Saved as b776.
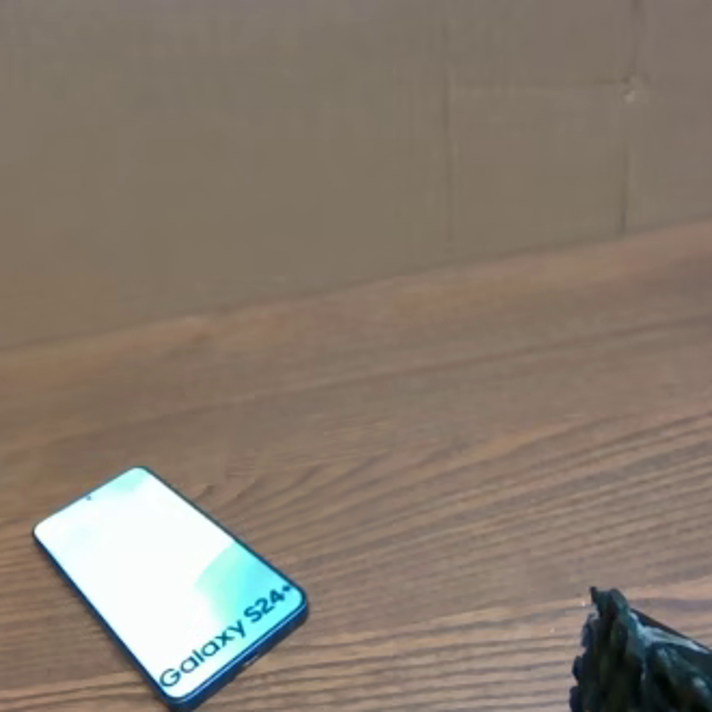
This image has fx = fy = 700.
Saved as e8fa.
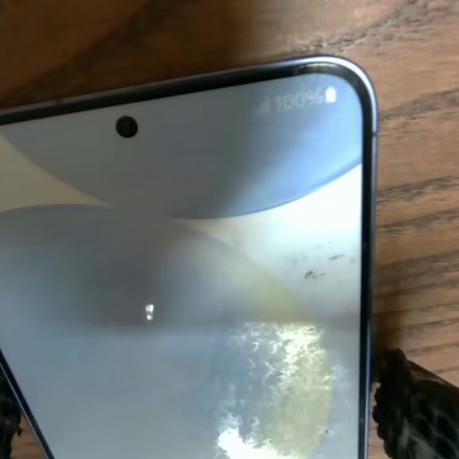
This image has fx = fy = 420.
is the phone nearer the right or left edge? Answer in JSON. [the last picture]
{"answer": "left"}

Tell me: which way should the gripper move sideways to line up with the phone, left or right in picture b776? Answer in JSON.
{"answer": "left"}

